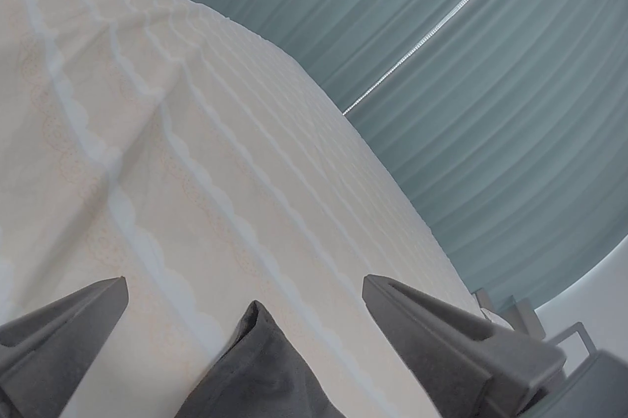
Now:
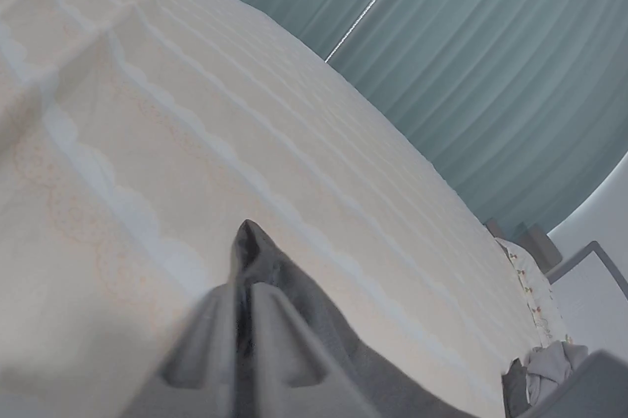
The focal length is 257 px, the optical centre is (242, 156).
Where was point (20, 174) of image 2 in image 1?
[92, 254]
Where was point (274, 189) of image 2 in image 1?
[282, 269]
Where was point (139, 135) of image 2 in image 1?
[182, 217]
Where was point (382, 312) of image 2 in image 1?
[351, 381]
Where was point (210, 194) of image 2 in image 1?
[233, 274]
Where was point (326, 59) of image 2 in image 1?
[344, 112]
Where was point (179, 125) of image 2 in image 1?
[214, 206]
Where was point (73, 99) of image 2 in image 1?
[131, 179]
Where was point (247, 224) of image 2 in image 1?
[254, 304]
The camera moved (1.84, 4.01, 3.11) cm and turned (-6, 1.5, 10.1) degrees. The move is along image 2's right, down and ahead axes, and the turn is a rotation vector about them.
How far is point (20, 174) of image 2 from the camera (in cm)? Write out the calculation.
In image 1: (92, 254)
Lens distortion: too large to triangulate
Estimated depth: about 7.8 cm
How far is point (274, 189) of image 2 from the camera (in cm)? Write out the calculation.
In image 1: (282, 269)
Lens distortion: too large to triangulate
Estimated depth: about 16.5 cm
